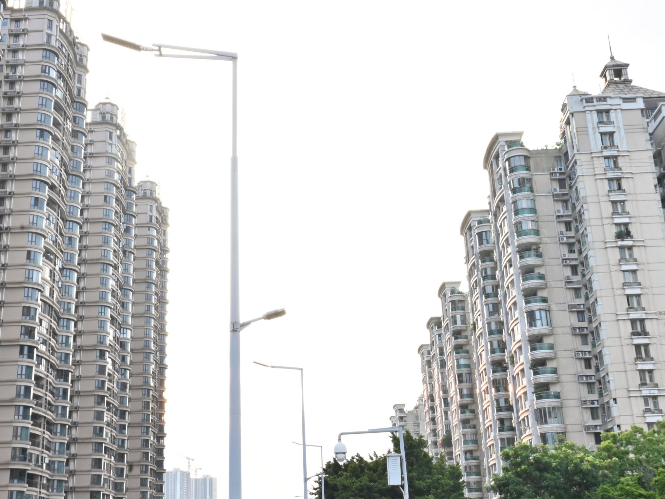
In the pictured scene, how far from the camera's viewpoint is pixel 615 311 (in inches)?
3079

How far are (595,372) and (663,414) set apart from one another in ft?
24.3

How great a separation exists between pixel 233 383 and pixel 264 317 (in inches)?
65.4

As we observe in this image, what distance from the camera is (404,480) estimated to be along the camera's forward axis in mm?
23813

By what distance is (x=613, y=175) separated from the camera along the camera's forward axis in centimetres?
8138

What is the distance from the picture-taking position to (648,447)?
51197 millimetres

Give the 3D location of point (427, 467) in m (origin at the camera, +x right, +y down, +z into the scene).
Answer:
(7.51, 17.46, 70.68)

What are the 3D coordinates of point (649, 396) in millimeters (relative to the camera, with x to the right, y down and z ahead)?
(26774, 12316, 75487)

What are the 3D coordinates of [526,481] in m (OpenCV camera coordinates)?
(10.69, 12.80, 49.25)

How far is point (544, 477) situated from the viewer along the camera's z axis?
1919 inches

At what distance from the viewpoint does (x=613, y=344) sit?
7715cm

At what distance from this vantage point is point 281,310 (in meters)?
16.6

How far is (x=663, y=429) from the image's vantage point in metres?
55.5

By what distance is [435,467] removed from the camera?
7322 cm

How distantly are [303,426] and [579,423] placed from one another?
38.8 meters
